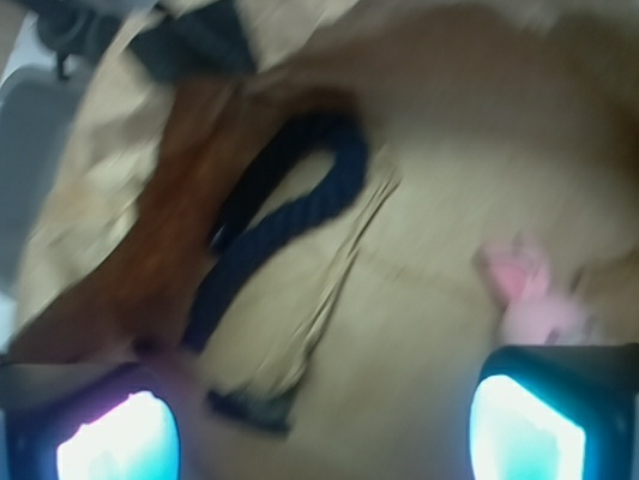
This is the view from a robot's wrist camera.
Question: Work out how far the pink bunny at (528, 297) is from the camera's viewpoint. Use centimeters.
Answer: The depth is 16.1 centimeters.

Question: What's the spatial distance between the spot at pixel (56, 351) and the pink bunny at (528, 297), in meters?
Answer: Estimated: 0.181 meters.

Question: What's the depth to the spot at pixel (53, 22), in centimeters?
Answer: Approximately 23.1 centimeters.

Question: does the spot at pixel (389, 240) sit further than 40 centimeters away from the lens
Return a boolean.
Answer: false

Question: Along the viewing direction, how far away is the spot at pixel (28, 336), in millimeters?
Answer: Close to 110 millimeters.

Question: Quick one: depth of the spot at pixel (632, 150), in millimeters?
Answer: Estimated at 172 millimeters.

